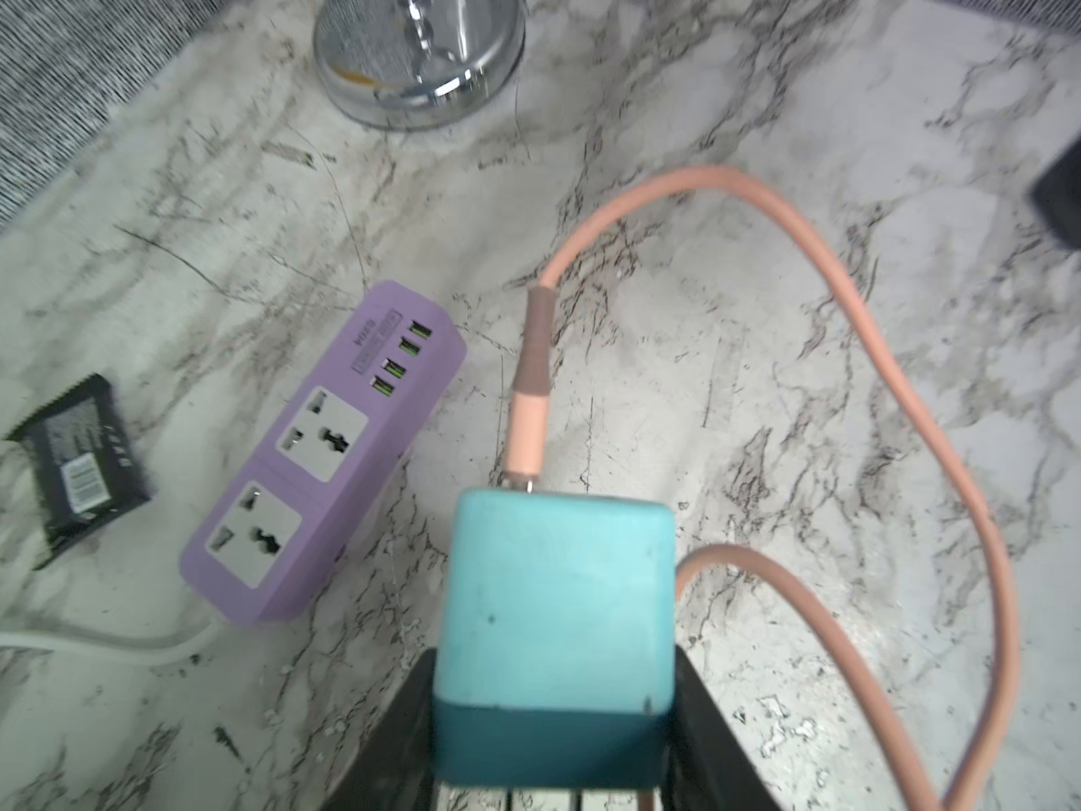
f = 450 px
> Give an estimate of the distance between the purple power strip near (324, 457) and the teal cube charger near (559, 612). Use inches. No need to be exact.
My estimate is 6 in.
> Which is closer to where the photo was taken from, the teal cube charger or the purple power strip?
Should be the teal cube charger.
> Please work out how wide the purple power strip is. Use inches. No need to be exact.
Approximately 2 in.
